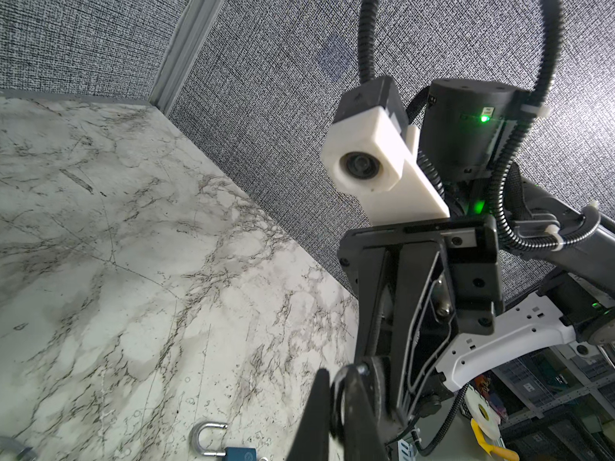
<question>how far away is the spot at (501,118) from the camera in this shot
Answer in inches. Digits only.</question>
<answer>6.4</answer>
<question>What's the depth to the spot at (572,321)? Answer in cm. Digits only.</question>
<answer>31.5</answer>
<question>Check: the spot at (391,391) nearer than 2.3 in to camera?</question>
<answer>no</answer>
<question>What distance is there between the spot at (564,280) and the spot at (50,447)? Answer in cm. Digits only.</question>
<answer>60.3</answer>
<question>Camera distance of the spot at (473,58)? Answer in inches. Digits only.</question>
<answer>19.9</answer>
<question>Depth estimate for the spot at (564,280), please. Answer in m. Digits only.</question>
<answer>0.342</answer>
